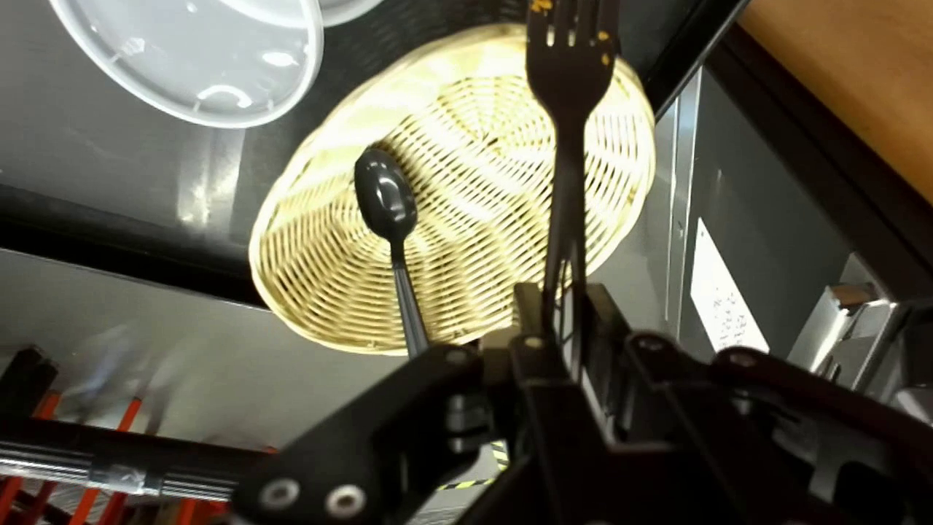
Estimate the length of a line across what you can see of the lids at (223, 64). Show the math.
Actual span ~ 11.0 cm
Opposite edges: (95, 64), (320, 64)
Apparent span = 320 - 95 = 225 px
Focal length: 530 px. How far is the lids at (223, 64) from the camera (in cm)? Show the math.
Depth = focal length * actual span / apparent span = 530 * 11.0 / 225 = 25.9 cm
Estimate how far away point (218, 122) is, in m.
0.280
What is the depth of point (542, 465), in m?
0.081
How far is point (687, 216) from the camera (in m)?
0.978
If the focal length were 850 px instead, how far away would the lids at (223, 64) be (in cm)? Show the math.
Depth = focal length * actual span / apparent span = 850 * 11.0 / 225 = 41.6 cm
